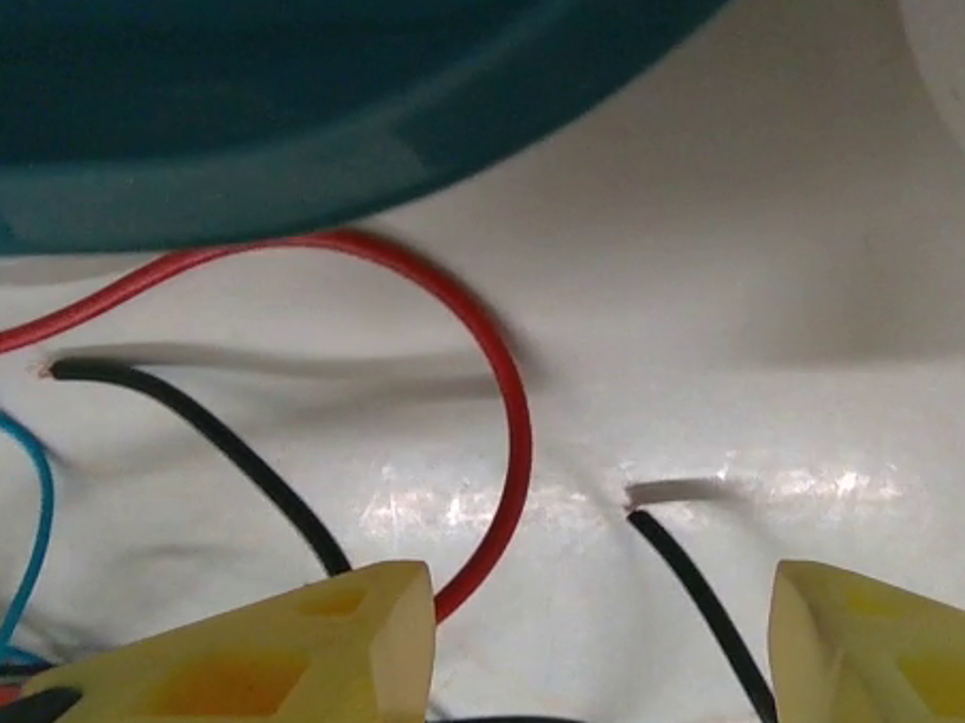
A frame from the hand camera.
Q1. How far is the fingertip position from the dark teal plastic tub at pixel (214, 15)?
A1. about 8.5 cm

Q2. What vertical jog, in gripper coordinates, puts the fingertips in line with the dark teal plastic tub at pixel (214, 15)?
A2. 5.8 cm up

